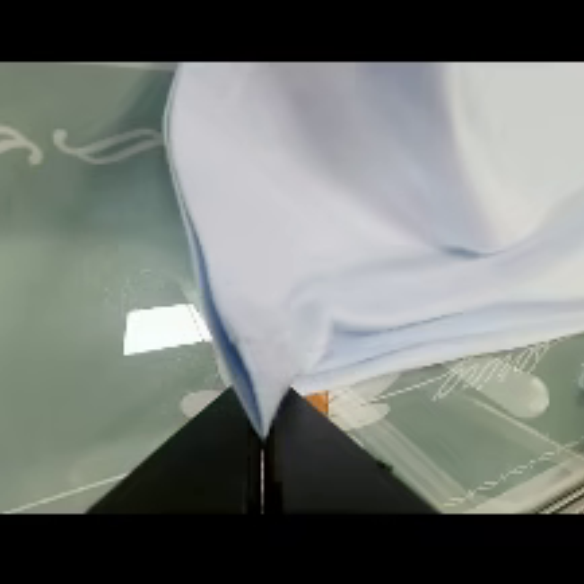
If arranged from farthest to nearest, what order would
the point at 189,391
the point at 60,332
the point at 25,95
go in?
1. the point at 189,391
2. the point at 60,332
3. the point at 25,95

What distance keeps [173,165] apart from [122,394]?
7.6 centimetres

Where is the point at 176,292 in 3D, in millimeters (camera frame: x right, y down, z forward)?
(-35, 0, 196)

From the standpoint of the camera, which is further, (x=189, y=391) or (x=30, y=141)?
(x=189, y=391)

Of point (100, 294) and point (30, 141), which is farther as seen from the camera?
point (100, 294)

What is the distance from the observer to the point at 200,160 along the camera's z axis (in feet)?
0.581

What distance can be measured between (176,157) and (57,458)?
102 millimetres

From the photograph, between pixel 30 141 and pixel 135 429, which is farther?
pixel 135 429

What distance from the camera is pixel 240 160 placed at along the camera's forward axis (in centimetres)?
18.4

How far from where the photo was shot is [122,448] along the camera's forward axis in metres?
0.213

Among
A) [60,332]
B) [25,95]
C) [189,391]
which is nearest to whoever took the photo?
[25,95]

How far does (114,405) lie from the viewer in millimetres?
203

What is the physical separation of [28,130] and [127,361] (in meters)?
0.078

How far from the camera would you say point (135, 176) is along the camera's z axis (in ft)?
0.557

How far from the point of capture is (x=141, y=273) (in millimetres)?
185

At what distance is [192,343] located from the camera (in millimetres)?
209

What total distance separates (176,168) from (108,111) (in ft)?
0.080

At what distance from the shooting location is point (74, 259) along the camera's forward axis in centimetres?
17.1

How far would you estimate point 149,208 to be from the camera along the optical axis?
0.579 feet

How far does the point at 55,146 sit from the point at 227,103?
0.047 metres

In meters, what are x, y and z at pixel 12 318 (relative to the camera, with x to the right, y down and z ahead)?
(-0.074, 0.007, 0.169)

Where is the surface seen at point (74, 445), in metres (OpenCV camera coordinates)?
(-0.069, 0.048, 0.201)
